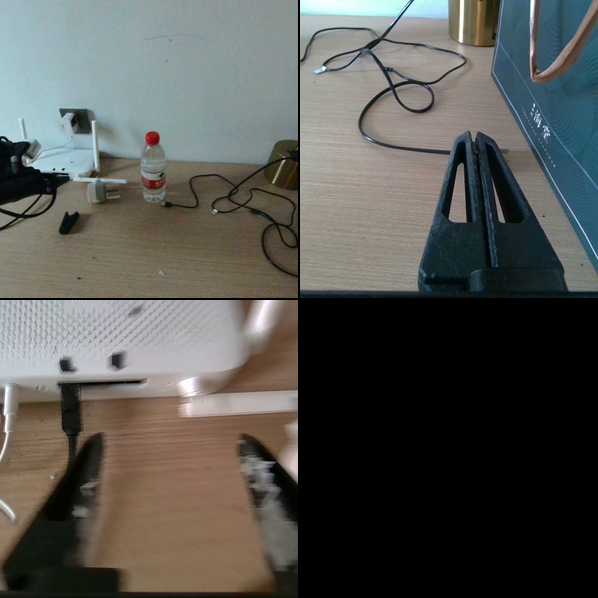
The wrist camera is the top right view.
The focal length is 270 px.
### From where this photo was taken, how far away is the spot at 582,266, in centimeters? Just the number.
23.0

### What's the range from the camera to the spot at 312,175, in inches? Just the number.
11.5

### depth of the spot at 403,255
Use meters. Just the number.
0.230

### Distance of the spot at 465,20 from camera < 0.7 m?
yes

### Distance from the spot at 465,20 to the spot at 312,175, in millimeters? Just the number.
373

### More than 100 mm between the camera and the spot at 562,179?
yes

